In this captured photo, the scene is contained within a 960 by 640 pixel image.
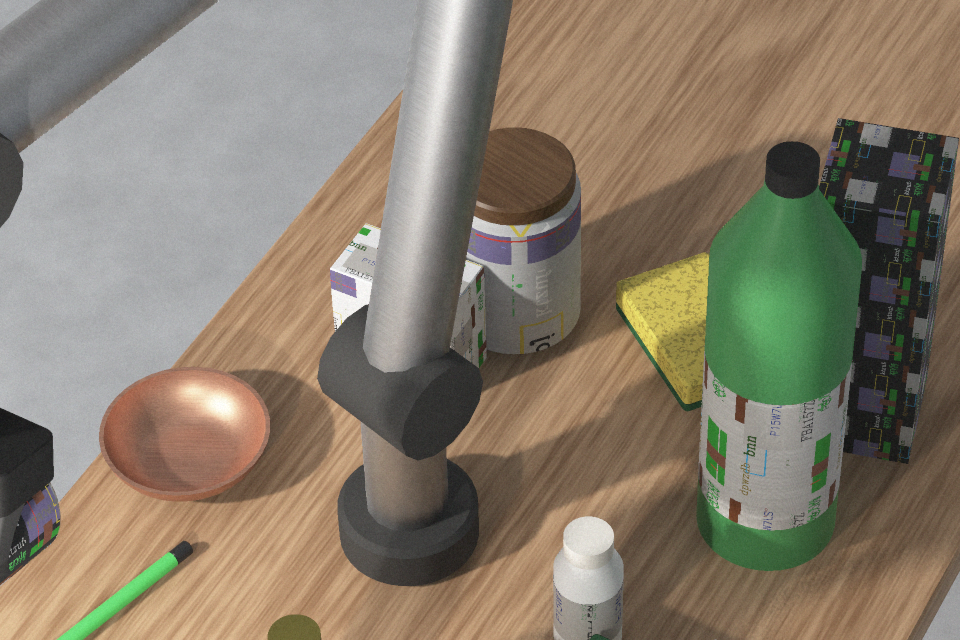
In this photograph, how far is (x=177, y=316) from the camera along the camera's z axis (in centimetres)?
318.3

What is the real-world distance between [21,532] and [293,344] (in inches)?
19.01

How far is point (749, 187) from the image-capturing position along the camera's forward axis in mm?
2047

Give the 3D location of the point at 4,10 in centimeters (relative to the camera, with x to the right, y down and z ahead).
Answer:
(-58.2, -37.9, 354.8)

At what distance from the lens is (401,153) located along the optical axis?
1.617 m

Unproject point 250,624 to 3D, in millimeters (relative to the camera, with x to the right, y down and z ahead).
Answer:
(-142, 188, 1789)

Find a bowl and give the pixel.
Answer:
(184, 433)

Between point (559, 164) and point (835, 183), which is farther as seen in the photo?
point (559, 164)

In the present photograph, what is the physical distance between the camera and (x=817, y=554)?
1.817 meters

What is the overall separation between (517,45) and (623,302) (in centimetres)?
29.3

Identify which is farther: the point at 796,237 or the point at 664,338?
the point at 664,338

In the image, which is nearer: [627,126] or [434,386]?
[434,386]

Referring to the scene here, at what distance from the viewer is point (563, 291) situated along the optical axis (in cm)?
190.9

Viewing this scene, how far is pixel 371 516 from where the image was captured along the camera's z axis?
1801 mm

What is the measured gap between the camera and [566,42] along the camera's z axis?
7.081ft

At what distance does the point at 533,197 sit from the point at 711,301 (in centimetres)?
20.7

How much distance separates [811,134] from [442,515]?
0.463m

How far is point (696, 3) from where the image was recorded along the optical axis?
2.186 m
